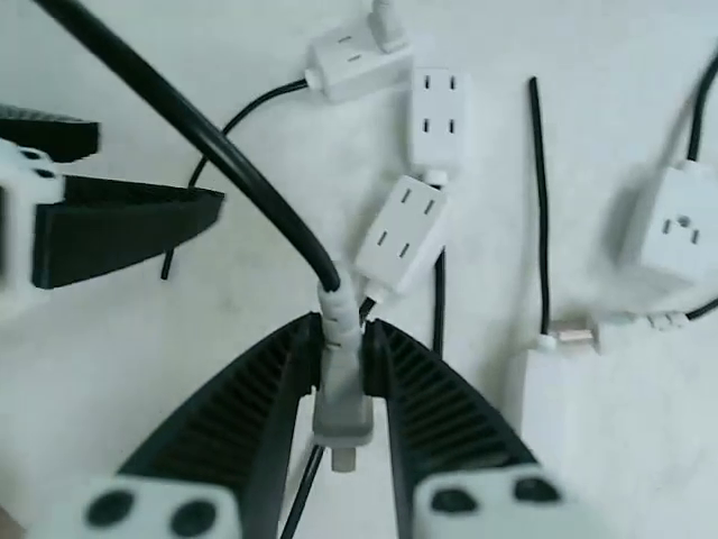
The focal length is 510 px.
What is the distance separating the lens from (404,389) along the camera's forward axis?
10.5cm

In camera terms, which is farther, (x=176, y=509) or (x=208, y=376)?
(x=208, y=376)

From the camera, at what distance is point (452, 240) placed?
0.244 meters

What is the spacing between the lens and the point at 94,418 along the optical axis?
0.791 feet

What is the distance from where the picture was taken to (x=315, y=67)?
25.7 cm

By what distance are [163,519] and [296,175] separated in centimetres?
20.5

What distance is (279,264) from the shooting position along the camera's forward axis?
251 mm

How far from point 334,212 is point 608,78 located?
0.496ft

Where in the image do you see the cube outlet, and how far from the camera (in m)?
(673, 226), 0.217 m

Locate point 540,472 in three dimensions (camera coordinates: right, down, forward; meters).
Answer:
(0.029, 0.033, 0.080)

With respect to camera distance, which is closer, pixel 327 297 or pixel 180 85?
pixel 327 297

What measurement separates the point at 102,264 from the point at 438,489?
11.2 centimetres

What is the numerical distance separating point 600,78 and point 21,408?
0.326 metres

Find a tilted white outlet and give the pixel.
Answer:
(405, 233)

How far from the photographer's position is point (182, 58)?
0.294 m

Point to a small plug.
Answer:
[572,336]

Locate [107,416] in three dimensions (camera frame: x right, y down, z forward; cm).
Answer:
(-11.5, 7.3, 24.1)

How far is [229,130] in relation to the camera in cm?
27.0

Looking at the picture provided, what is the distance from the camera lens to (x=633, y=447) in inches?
8.45

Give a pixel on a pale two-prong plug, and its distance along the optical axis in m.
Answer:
[339,407], 0.128 m

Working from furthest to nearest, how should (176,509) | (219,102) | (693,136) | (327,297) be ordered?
(219,102), (693,136), (327,297), (176,509)
